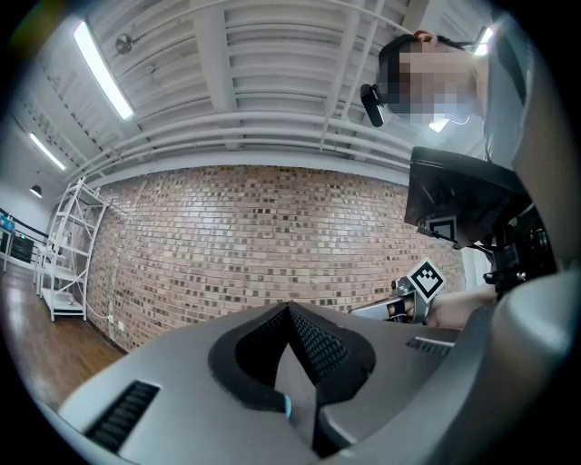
camera depth of the surface at <312, 220>: 131 centimetres.
the surface at <336, 271> distance from lens: 115 centimetres.
range to the surface at <201, 159>: 152 centimetres.
est. distance the surface at <312, 220> to the surface at <314, 295>: 69 centimetres.
